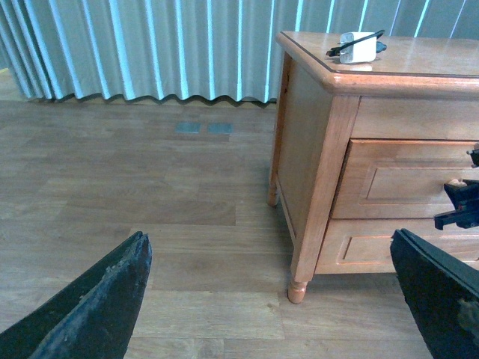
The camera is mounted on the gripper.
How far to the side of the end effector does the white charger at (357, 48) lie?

5.7 inches right

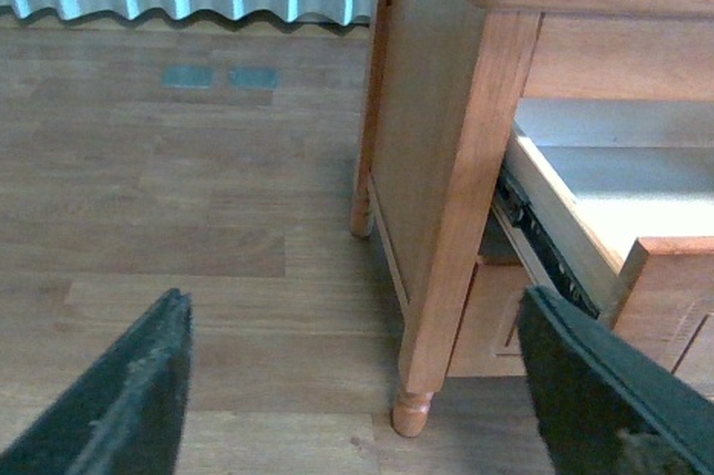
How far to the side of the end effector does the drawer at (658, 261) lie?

6.6 inches right

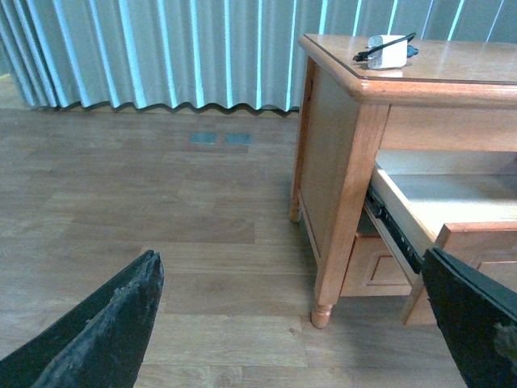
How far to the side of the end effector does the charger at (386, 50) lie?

5.7 inches right

